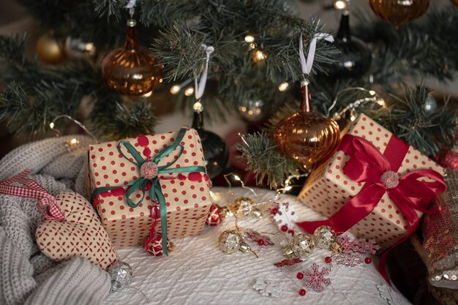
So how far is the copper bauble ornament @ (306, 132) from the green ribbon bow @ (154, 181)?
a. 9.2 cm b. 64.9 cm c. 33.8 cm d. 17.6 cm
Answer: d
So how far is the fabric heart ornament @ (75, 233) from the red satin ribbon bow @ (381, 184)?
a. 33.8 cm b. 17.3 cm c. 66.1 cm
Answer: a
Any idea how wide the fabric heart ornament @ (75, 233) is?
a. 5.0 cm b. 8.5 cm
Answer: b
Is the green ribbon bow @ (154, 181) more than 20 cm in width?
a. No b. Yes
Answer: a
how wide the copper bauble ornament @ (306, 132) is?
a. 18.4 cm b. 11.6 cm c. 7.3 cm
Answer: c
